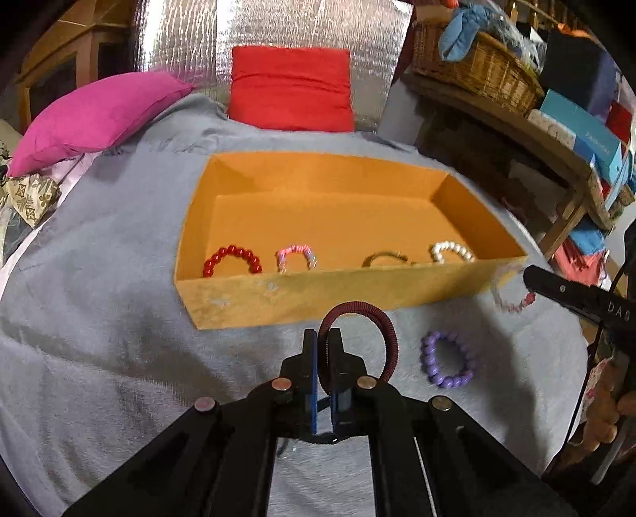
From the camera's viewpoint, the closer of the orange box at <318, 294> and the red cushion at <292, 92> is the orange box.
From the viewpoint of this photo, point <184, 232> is 160 millimeters away.
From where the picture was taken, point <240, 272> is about 214 millimeters away.
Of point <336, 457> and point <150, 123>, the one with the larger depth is point <150, 123>.
